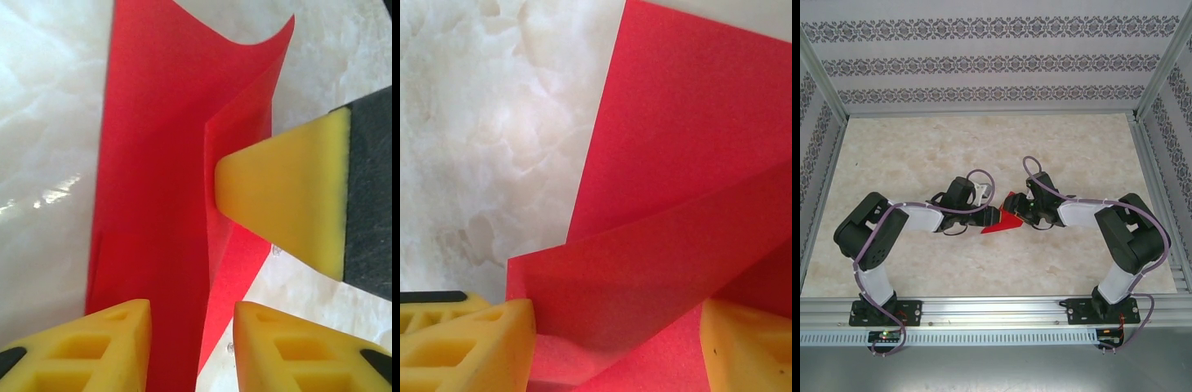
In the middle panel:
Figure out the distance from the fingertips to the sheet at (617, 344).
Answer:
Around 1.0 centimetres, I'd say.
